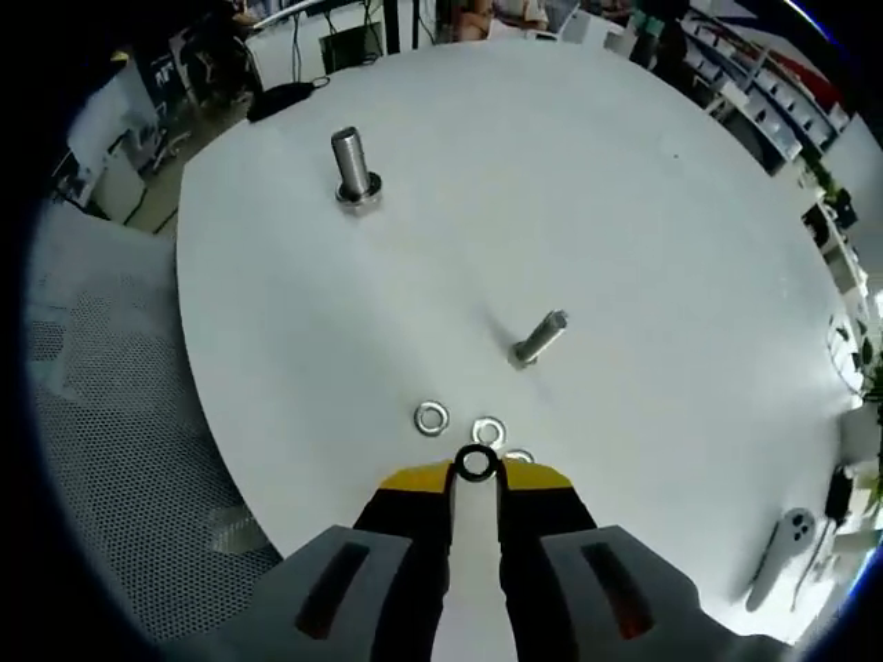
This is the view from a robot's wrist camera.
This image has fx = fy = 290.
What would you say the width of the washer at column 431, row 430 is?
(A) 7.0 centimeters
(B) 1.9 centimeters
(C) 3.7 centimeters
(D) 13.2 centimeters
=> (B) 1.9 centimeters
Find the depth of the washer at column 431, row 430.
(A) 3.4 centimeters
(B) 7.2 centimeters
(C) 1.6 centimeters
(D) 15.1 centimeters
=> (D) 15.1 centimeters
